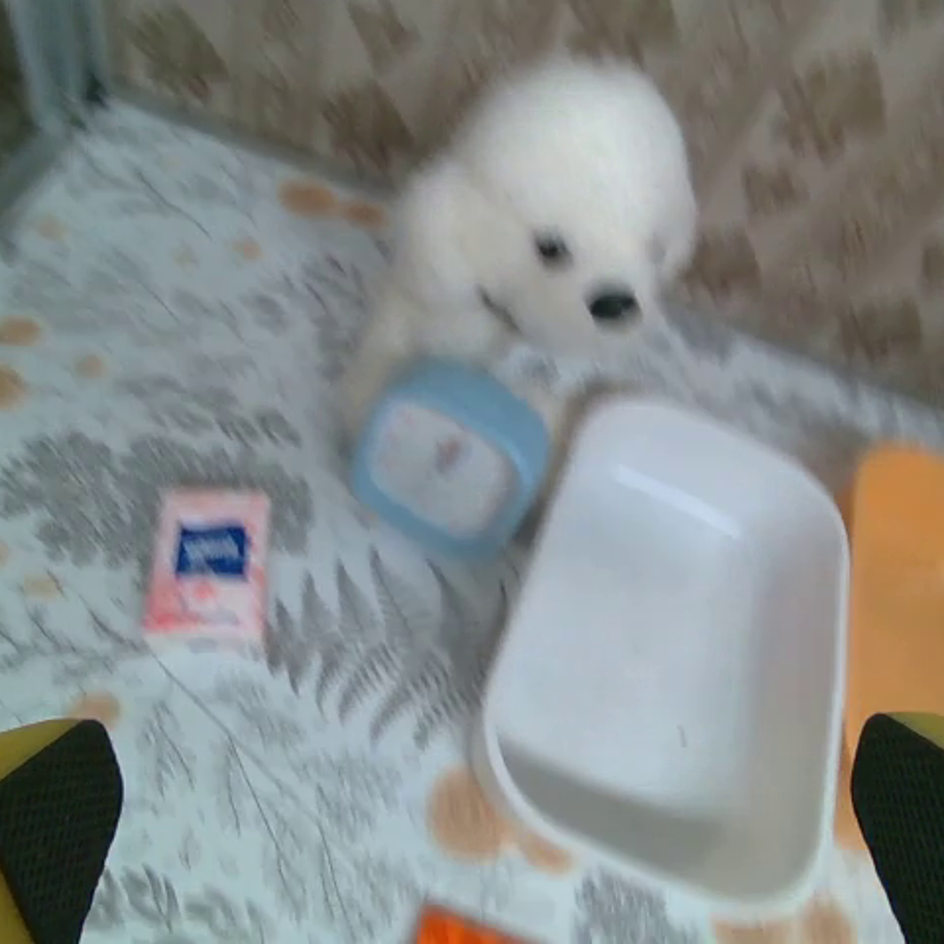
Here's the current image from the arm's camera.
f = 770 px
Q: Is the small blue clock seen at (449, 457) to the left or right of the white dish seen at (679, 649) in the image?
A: Left
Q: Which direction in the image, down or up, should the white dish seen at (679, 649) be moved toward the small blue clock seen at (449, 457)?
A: Up
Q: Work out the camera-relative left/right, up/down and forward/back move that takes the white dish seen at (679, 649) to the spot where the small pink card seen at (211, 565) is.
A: 23.6 centimeters left, 5.6 centimeters up, 7.1 centimeters back
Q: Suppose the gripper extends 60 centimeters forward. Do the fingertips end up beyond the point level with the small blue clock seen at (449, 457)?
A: Yes
